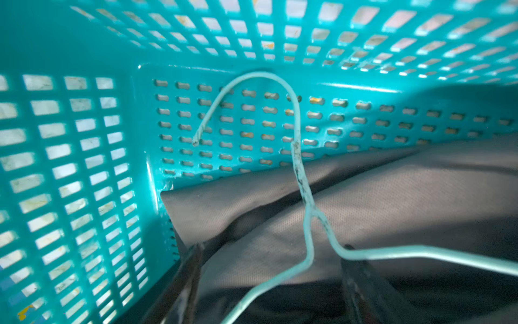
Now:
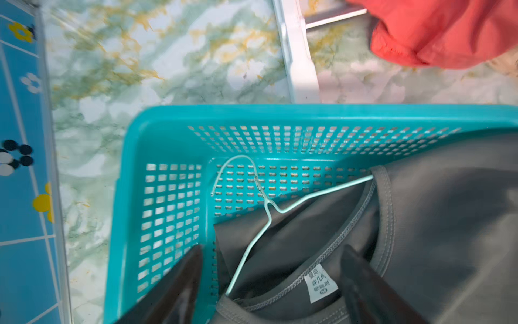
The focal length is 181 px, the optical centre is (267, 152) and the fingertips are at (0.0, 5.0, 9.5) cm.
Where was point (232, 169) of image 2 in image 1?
[187, 93]
